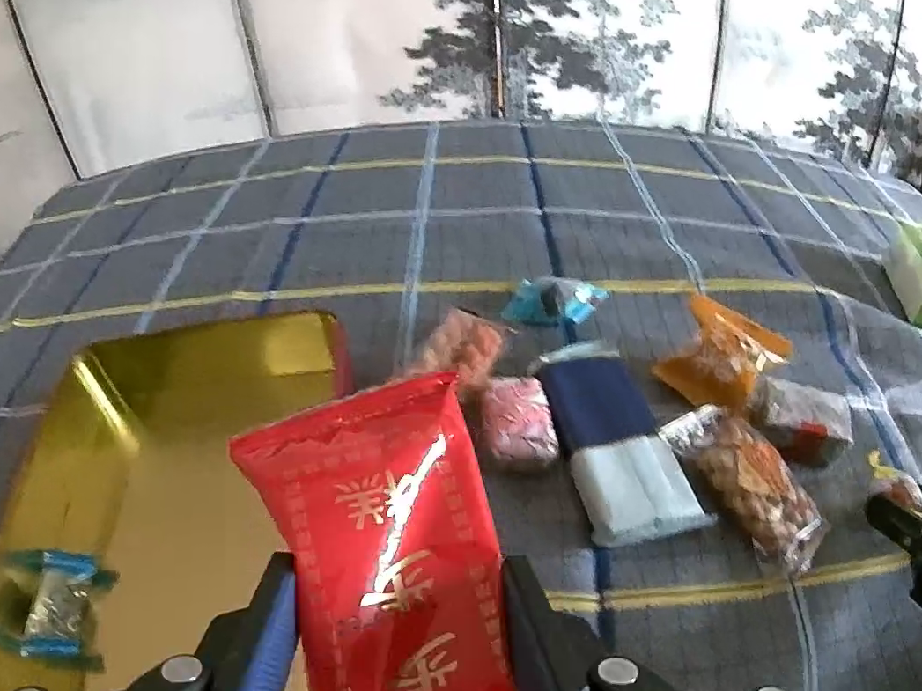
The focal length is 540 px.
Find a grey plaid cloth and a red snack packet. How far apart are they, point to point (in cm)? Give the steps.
Grey plaid cloth: at (386, 229), depth ≈ 42.4 cm
Red snack packet: at (371, 483), depth ≈ 11.4 cm
Offset in the image plane ≈ 17.2 cm
Depth offset = 42.4 - 11.4 = 31.0 cm
Distance = √(offset in the image plane² + depth offset²) = √(17.2² + 31.0²) = 35.5 cm
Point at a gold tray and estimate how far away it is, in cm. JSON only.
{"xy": [131, 480], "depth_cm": 28.9}
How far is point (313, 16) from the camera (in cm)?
81.9
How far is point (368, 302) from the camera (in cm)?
36.4
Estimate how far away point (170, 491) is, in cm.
28.2
